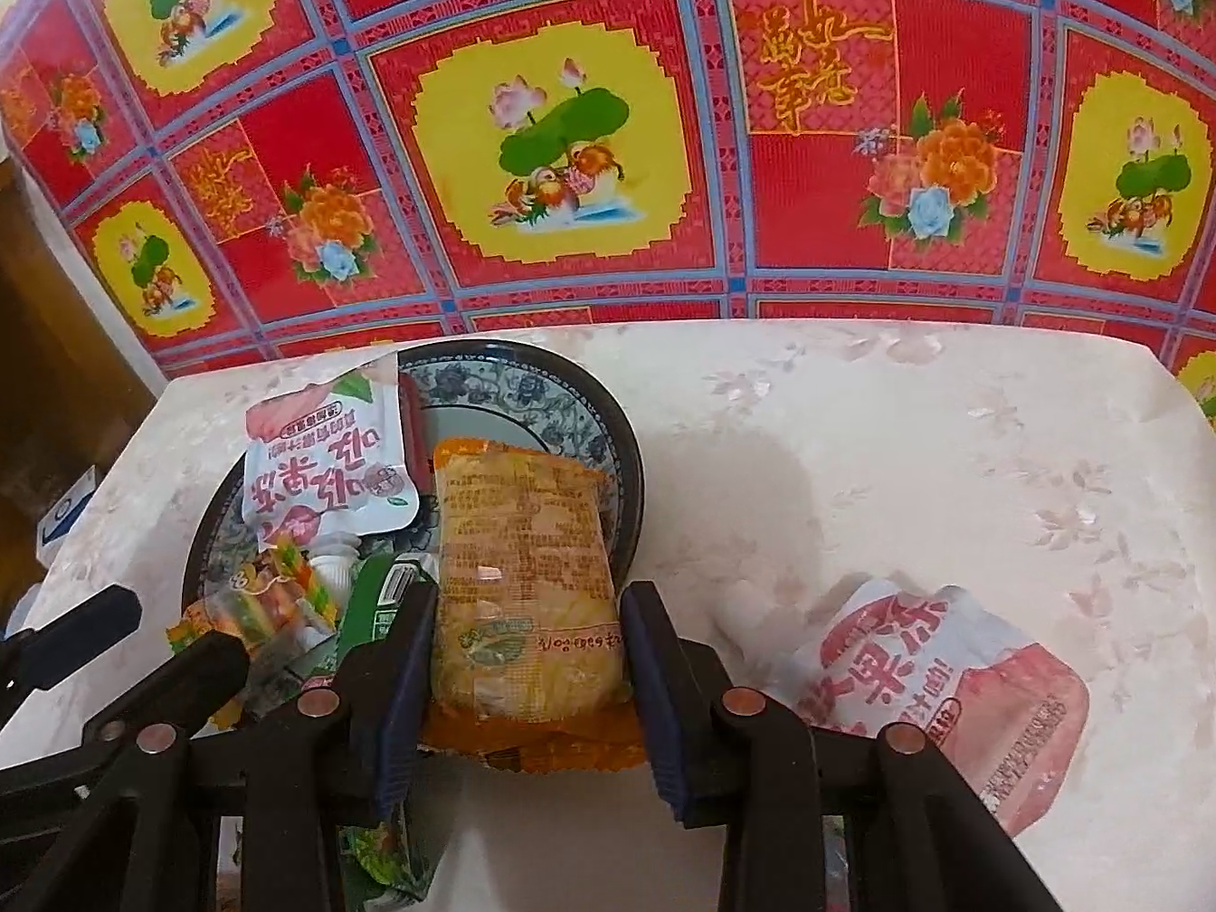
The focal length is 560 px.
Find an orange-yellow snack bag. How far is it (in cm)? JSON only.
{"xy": [531, 689], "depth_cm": 9.7}
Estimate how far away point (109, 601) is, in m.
0.149
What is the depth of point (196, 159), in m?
0.235
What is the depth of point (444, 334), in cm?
30.3
